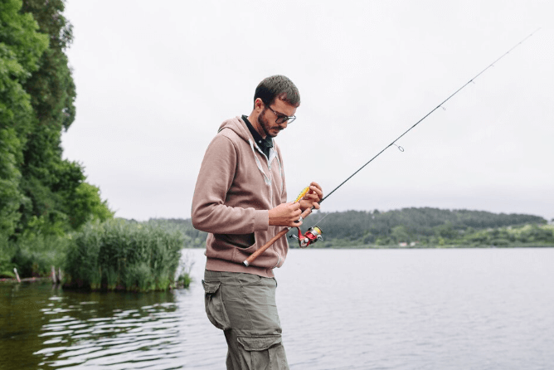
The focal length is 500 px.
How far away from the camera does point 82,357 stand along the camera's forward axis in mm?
7682

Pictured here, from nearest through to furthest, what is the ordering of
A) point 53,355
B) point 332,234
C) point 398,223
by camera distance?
point 53,355 < point 398,223 < point 332,234

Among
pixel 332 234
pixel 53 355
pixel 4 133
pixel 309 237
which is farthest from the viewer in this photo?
pixel 332 234

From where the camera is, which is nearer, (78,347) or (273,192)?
(273,192)

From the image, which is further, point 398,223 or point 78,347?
point 398,223

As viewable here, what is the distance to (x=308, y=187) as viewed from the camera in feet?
9.20

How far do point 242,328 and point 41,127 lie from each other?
27324mm

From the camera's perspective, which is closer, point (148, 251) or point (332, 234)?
point (148, 251)

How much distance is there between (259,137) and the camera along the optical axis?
2783 millimetres

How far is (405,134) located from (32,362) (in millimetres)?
5959

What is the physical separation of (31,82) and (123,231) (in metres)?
11.8

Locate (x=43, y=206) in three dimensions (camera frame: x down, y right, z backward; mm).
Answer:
(1105, -12744, -28911)

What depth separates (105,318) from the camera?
37.2 ft

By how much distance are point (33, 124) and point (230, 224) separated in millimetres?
24382

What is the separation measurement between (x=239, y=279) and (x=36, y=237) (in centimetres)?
2698

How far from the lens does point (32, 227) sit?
28.2 m

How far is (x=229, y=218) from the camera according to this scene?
243cm

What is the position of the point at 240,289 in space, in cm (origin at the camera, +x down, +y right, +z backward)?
(50, -17, -251)

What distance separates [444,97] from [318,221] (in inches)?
107

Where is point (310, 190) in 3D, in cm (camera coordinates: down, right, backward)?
(3, 19, -278)

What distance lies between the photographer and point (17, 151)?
1990 cm

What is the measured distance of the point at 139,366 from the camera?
23.9 ft

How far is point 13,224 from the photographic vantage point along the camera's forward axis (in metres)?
18.0
